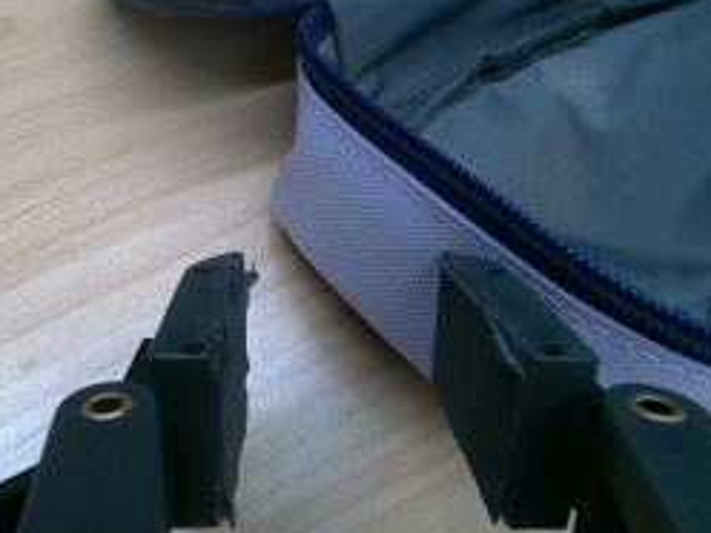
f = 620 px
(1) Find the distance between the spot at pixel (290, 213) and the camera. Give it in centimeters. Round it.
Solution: The camera is 13 centimeters from the spot at pixel (290, 213).
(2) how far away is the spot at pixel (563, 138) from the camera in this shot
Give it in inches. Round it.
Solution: The spot at pixel (563, 138) sits about 7 inches away.
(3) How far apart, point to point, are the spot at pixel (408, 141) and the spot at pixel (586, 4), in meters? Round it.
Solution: Around 0.14 meters.
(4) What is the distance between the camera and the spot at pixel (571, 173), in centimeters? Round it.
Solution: Estimated at 17 centimeters.
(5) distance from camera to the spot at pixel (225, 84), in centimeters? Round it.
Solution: Close to 18 centimeters.
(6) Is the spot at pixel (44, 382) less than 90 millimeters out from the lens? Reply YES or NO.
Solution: NO
